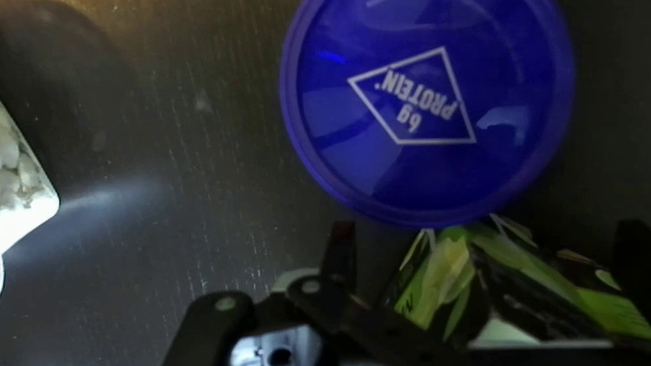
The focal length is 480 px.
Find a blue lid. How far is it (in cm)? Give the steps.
Location: (426, 75)
Opposite edges: (281, 84), (572, 84)
Apparent size = 572 - 281 = 291 px
Physical size: about 8.6 cm
Depth = focal length * physical size / apparent size = 480 * 8.6 / 291 = 14.2 cm
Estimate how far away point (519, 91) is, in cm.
14.2
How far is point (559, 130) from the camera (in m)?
0.14
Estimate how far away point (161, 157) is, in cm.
21.6
